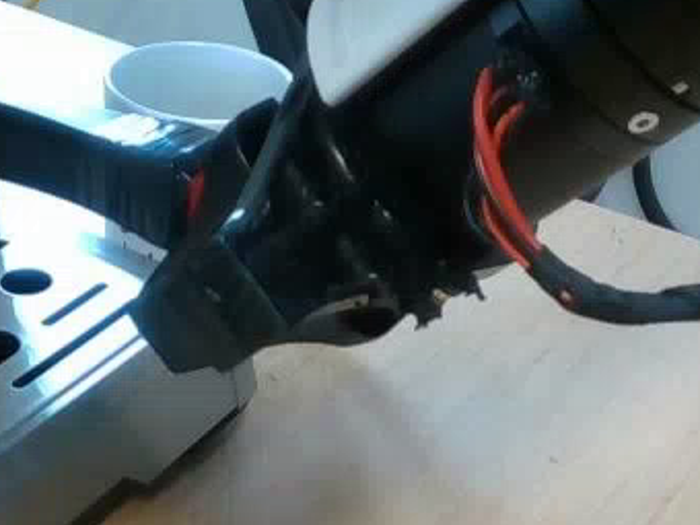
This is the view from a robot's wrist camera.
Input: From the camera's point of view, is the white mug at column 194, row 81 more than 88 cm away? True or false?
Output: False
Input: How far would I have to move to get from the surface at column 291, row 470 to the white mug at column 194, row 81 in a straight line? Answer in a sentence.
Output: The estimated distance from the white mug at column 194, row 81 to the surface at column 291, row 470 is 19.3 cm.
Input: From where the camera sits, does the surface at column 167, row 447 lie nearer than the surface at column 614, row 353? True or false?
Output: True
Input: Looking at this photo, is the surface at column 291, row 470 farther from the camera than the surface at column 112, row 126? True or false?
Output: True
